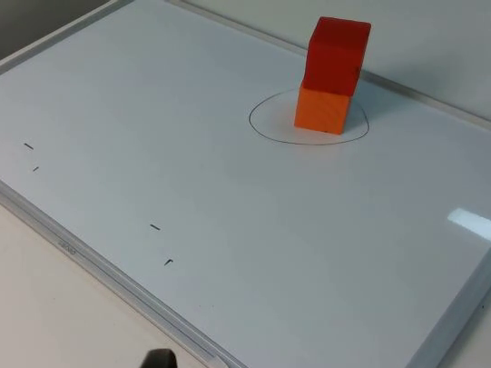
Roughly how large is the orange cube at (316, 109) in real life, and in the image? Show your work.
Actual size ≈ 4.9 cm
Edge pixels: (297, 105), (346, 117)
Size in the image = √((346 - 297)² + (117 - 105)²) = 50 px
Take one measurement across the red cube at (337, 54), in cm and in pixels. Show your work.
Actual size ≈ 5.0 cm
Edge pixels: (308, 49), (362, 60)
Size in the image = √((362 - 308)² + (60 - 49)²) = 55 px
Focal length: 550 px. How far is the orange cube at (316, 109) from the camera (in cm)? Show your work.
Depth = focal length · actual size / size in the image = 550 · 4.9 / 50 = 53.9 cm
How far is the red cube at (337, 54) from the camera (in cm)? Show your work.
Depth = focal length · actual size / size in the image = 550 · 5.0 / 55 = 50.0 cm
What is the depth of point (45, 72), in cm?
68.9
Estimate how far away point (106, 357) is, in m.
0.43
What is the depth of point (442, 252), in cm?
47.5
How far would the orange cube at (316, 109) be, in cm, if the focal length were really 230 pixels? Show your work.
Depth = focal length · actual size / size in the image = 230 · 4.9 / 50 = 22.5 cm
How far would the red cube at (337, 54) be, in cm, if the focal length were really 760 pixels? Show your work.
Depth = focal length · actual size / size in the image = 760 · 5.0 / 55 = 69.1 cm
